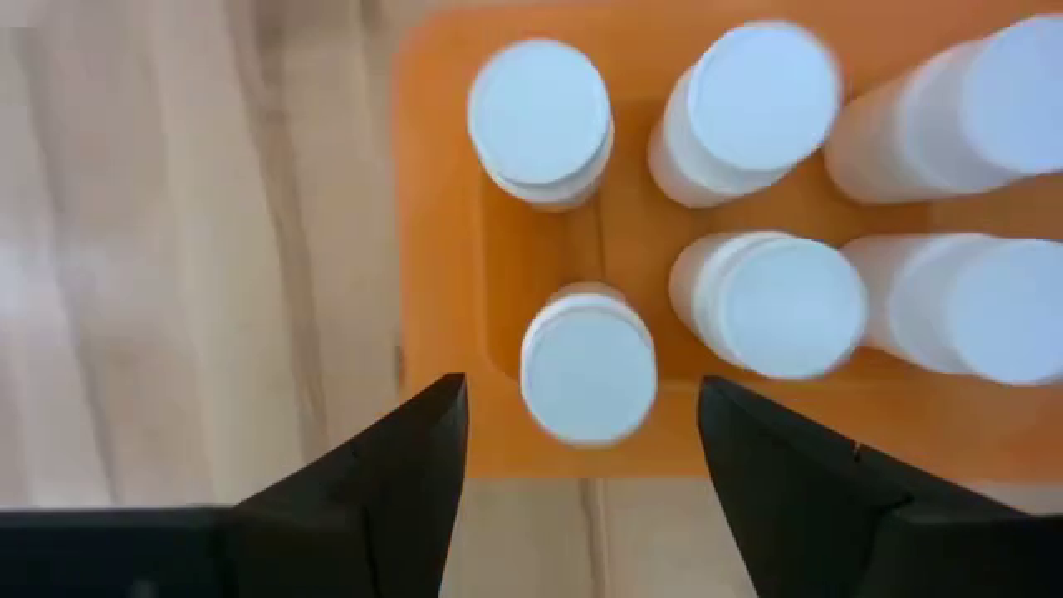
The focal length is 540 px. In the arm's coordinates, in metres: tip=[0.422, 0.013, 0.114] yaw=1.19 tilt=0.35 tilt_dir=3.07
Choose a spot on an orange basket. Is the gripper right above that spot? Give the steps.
Orange basket: at (492, 254)
Spot straight below the gripper: (589, 376)
Gap right in the picture ≈ -0.039 m
Gap up in the picture ≈ 0.038 m
Picture right, in the arm's axes = (cos(yaw), sin(yaw)) = (cos(1.19), sin(1.19)) = (0.372, 0.928)
Picture up, in the arm's axes = (-sin(yaw), cos(yaw)) = (-0.928, 0.372)
Move = gap right * picture right + gap up * picture up = -0.039 * (0.372, 0.928) + 0.038 * (-0.928, 0.372) = (-0.050, -0.022) m
New position = tip + move = (0.422, 0.013) + (-0.050, -0.022) = (0.372, -0.009) m
Distance to move = sqrt((-0.050)^2 + (-0.022)^2) = 0.055 m
Lined up (within 0.02 m)? 0.055 >= 0.02, so no
